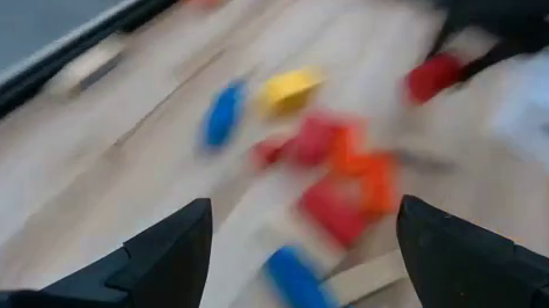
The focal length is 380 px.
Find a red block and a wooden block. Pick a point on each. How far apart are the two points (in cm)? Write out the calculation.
Red block: pixel (326, 205), depth: about 34.1 cm
Wooden block: pixel (361, 280), depth: about 32.3 cm
Difference across the image: about 6.9 cm
Depth difference = 34.1 - 32.3 = 1.8 cm
Straight-line distance = sqrt(difference across the image^2 + depth difference^2) = sqrt(6.9^2 + 1.8^2) = 7.1 cm
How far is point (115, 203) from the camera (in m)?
0.330
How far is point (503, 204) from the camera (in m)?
0.427
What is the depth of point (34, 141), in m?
0.344
